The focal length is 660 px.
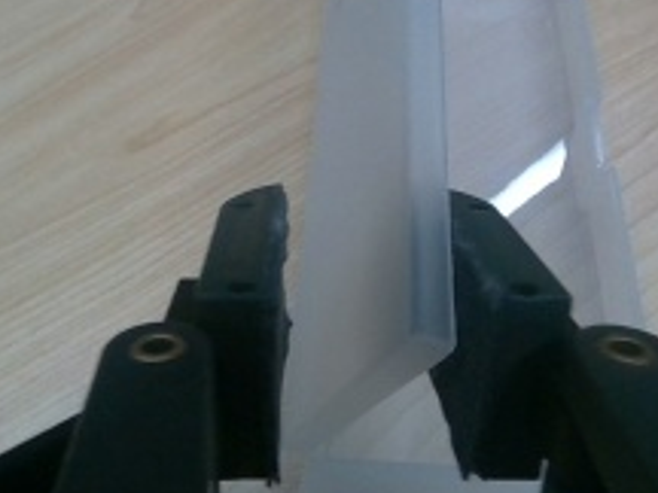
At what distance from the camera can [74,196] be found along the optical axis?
204mm

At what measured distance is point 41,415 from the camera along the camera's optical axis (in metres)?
0.171

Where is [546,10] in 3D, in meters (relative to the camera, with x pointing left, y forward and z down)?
(-0.072, 0.219, -0.078)

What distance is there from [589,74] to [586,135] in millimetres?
24

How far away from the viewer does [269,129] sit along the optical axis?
20.8cm

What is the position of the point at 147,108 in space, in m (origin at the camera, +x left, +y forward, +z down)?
(0.061, 0.219, -0.047)

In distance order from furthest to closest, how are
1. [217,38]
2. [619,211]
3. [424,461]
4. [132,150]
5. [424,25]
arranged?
1. [217,38]
2. [132,150]
3. [619,211]
4. [424,461]
5. [424,25]

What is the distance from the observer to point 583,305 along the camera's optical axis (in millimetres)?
169

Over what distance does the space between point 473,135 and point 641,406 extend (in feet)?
0.466

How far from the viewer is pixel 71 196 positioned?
204 millimetres

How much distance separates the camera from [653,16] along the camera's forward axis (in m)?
0.212

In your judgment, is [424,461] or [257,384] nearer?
[257,384]

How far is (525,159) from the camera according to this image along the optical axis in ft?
0.630

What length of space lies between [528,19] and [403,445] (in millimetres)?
145

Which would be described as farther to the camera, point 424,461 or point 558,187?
point 558,187

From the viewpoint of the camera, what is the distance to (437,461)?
0.153 meters

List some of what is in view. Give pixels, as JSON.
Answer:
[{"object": "clear plastic box", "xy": [379, 162]}]

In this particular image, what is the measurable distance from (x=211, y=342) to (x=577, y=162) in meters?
0.144
